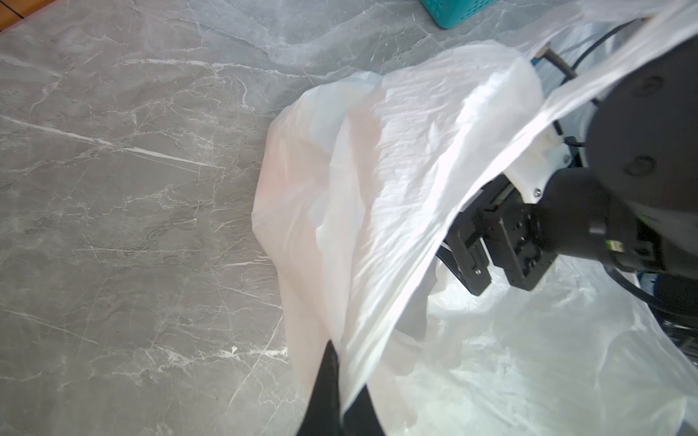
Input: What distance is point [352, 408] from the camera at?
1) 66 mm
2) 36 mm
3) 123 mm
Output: 1) 66 mm
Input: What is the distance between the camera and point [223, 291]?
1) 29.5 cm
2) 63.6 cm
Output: 1) 29.5 cm
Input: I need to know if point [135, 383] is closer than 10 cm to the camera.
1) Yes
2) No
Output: 2) No
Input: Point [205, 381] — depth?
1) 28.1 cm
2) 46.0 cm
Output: 1) 28.1 cm
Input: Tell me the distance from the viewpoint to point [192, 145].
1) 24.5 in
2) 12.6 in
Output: 2) 12.6 in
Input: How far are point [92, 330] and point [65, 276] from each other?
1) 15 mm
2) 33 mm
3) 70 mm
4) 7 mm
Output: 3) 70 mm
